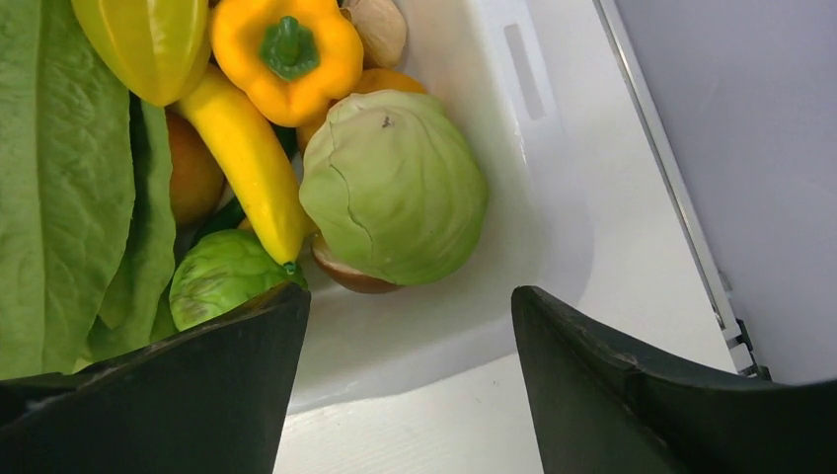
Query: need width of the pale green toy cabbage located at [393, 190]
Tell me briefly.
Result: 7.6 centimeters
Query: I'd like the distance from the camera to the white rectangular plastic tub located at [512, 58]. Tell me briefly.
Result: Looks like 16.6 centimeters.
